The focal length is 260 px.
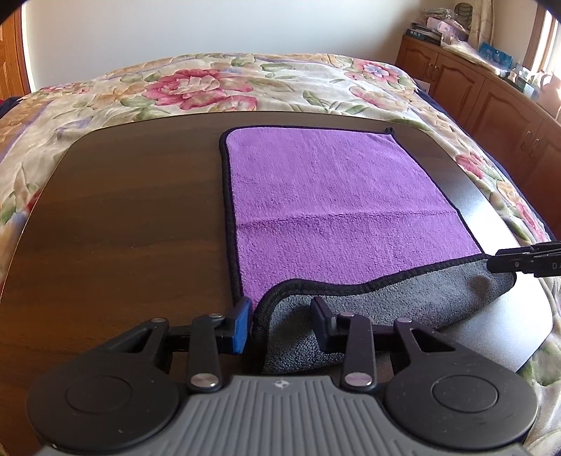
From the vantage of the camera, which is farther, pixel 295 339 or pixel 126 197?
pixel 126 197

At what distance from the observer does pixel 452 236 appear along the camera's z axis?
25.5cm

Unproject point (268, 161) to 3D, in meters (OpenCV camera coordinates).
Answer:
(-0.018, -0.091, 0.284)

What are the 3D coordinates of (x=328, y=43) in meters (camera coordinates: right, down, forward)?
(0.266, -1.214, 1.232)

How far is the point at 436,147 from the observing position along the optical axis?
41.4 centimetres

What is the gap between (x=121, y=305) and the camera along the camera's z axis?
0.164 meters

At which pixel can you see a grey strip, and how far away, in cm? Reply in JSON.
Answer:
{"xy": [403, 302], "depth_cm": 17.9}

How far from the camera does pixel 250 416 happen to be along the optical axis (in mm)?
48

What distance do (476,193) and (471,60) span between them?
115.3 centimetres

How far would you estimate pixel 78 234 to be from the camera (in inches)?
7.69

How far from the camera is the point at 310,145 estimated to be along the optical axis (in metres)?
0.321

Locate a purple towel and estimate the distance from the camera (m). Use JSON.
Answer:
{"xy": [333, 196], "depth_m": 0.260}

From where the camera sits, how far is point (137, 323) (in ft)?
0.518

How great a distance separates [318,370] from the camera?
0.142m

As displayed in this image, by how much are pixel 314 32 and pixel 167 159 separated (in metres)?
1.482

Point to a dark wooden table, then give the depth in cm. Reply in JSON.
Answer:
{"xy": [123, 218], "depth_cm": 21.5}

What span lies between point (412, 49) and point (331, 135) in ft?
5.154

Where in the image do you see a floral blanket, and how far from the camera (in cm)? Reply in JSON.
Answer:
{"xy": [245, 84], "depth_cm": 51.4}

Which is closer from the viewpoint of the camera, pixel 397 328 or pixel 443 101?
pixel 397 328

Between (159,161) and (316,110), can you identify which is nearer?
(159,161)

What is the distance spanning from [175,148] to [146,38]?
135.0cm
